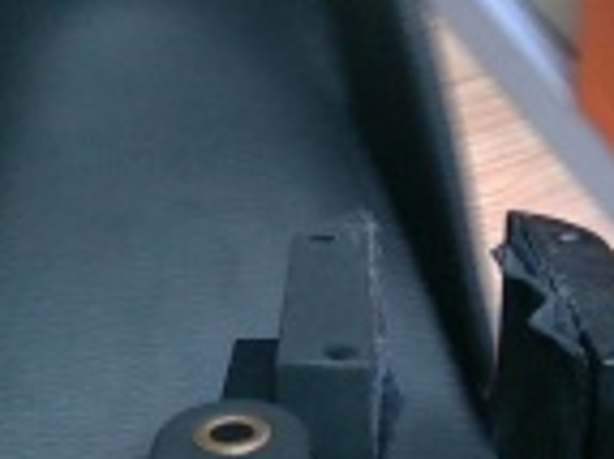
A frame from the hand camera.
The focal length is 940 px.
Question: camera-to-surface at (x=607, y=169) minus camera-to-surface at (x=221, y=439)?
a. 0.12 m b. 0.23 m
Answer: a

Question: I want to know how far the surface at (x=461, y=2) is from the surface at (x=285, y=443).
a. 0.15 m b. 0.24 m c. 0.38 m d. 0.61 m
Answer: a

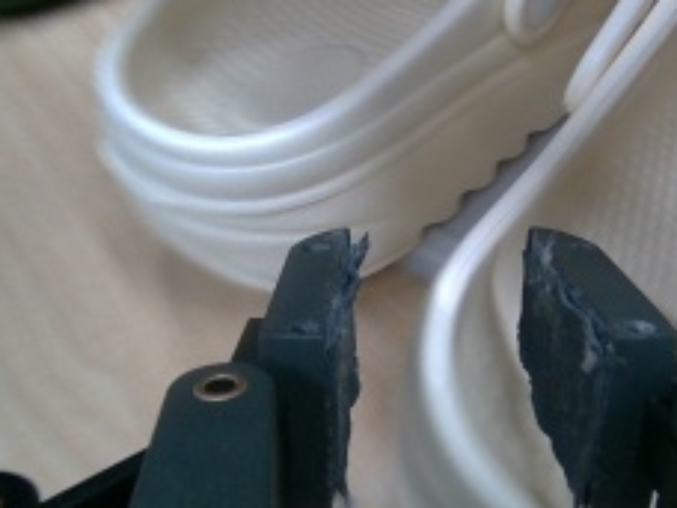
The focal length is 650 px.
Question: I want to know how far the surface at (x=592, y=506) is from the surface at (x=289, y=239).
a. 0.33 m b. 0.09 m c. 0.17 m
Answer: b

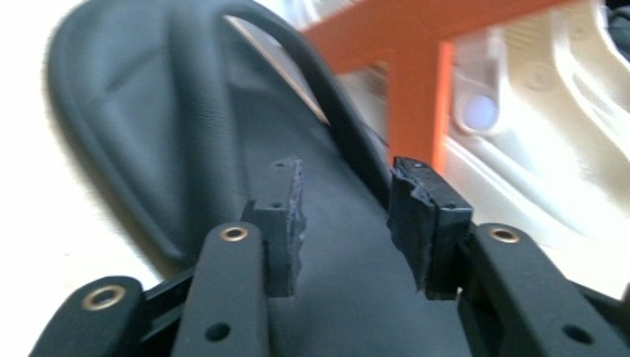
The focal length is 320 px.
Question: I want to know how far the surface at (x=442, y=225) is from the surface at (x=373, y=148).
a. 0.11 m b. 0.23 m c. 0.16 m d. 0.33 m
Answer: a

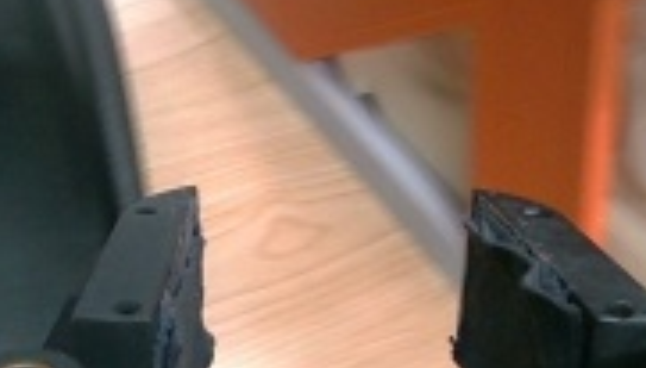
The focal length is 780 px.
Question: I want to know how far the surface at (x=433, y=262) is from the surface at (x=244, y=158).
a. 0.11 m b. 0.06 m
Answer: b

